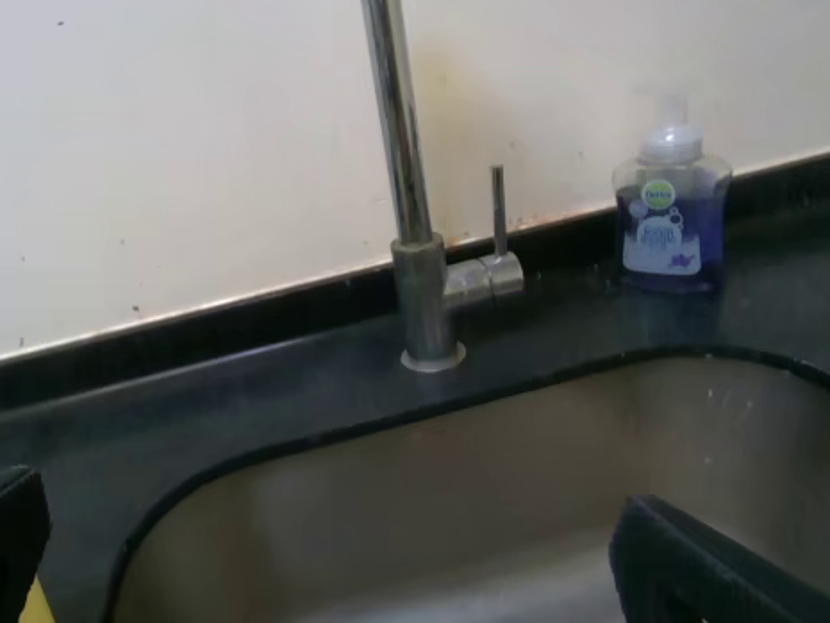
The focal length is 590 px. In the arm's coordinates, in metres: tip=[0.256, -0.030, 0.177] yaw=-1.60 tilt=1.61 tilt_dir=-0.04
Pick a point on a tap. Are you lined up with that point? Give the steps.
Tap: at (413, 213)
Spot straight below the gripper: below the image
Offset right in the image ≈ 0.039 m
Offset up in the image ≈ 0.325 m
Image right, in the arm's axes = (cos(yaw), sin(yaw)) = (cos(-1.60), sin(-1.60)) = (-0.029, -1.000)
Image up, in the arm's axes = (-sin(yaw), cos(yaw)) = (1.000, -0.029)
Move = offset right × image right + offset up × image up = 0.039 × (-0.029, -1.000) + 0.325 × (1.000, -0.029) = (0.324, -0.048) m
Target = tip + move = (0.256, -0.030) + (0.324, -0.048) = (0.580, -0.078) m
Length of the move = √(0.324² + (-0.048)²) = 0.328 m
Lined up (within 0.02 m)? 0.328 ≥ 0.02, so no
